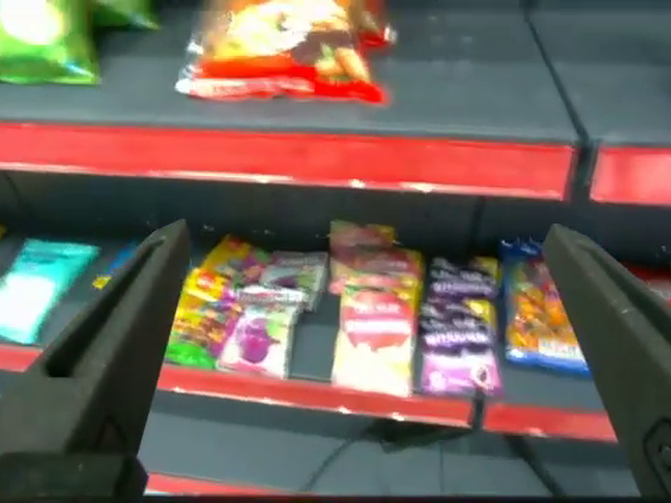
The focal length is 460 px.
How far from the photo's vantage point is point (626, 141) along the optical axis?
343 millimetres

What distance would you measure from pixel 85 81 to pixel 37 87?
5.1 cm

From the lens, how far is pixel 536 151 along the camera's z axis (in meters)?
0.347

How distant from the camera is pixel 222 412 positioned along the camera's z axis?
3.314ft

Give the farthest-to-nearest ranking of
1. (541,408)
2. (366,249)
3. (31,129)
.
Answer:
(366,249)
(541,408)
(31,129)

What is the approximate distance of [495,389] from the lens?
0.631 meters

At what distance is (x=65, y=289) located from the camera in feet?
2.589

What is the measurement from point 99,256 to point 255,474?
52.6cm

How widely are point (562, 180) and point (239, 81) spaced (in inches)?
11.09

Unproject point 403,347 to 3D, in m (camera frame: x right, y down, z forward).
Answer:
(0.100, 0.141, 0.668)

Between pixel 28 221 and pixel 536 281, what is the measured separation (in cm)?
98.0

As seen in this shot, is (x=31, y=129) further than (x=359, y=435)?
No

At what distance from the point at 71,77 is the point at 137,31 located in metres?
0.136

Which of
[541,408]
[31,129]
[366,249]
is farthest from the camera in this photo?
[366,249]

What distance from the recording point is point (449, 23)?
0.526 metres

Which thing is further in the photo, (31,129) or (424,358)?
(424,358)

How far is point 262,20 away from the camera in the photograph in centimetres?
39.2

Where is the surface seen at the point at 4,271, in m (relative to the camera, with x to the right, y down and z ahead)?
(-0.622, 0.039, 0.862)

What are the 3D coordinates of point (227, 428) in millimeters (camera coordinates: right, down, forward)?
(-233, 384, 986)

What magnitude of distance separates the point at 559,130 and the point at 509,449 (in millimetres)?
801

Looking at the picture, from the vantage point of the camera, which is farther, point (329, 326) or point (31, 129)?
point (329, 326)

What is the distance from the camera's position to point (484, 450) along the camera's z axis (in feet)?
3.108

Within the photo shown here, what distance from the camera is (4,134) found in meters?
0.406
